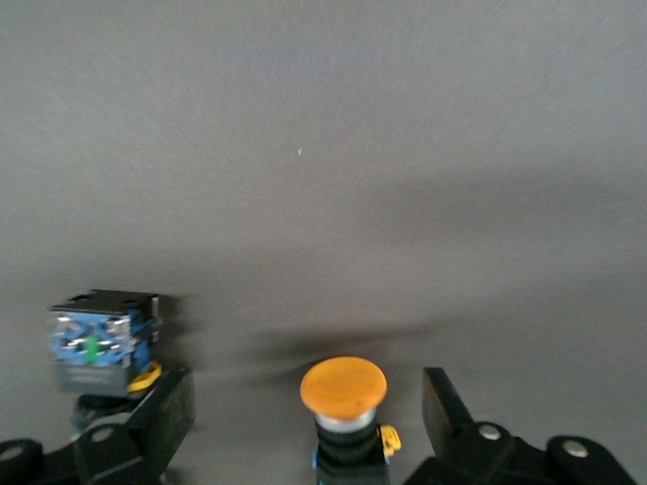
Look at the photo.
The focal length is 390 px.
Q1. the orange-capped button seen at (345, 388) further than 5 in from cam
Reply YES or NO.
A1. YES

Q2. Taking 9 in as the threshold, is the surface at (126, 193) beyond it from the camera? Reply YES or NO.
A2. NO

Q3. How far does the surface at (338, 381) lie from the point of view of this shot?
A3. 7.1 in

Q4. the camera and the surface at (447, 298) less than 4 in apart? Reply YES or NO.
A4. NO

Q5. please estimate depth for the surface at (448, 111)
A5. 6.7 in

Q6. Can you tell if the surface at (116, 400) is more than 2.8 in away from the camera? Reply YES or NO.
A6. YES

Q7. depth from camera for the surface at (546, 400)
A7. 7.9 in

